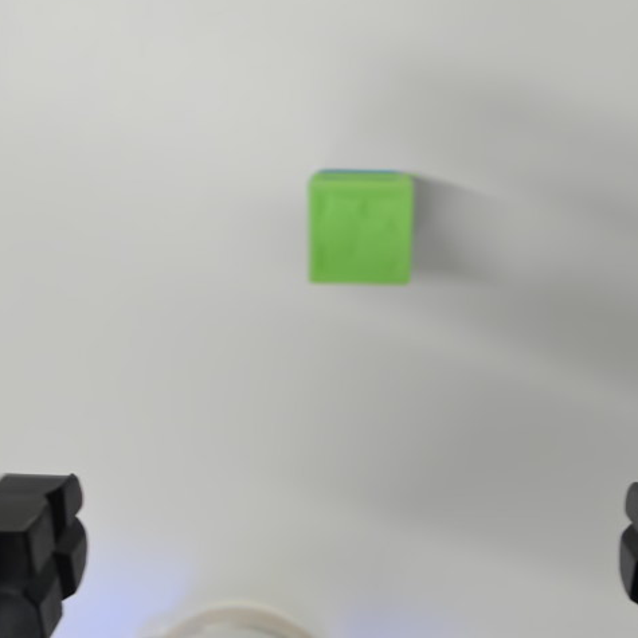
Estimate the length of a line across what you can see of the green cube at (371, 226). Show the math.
Real span: about 5.2 cm
Endpoints: (310, 226), (411, 226)
Span in the image = 411 - 310 = 101 px
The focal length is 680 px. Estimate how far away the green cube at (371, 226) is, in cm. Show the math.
Distance = focal length * real span / span in the image = 680 * 5.2 / 101 = 35.0 cm
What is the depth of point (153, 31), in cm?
42.1
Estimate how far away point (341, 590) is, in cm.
53.6
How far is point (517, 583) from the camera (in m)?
0.533
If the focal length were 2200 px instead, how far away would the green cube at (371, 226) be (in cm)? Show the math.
Distance = focal length * real span / span in the image = 2200 * 5.2 / 101 = 113.3 cm
